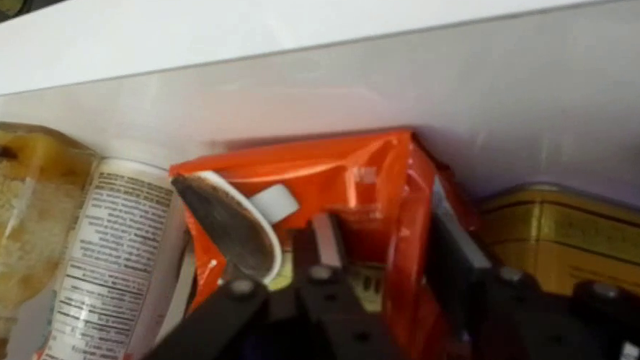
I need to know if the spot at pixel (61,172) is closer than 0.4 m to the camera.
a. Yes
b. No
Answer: a
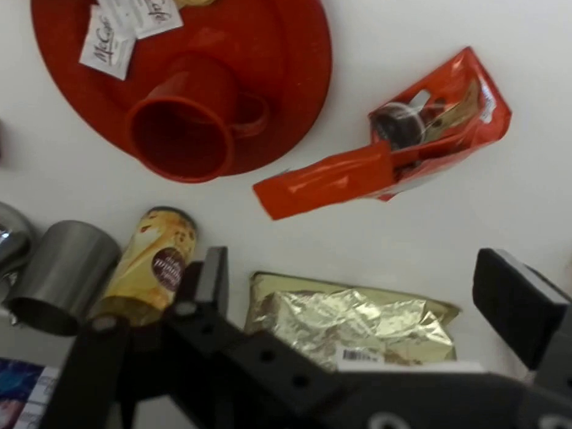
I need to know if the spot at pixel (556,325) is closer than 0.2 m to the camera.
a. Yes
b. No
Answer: a
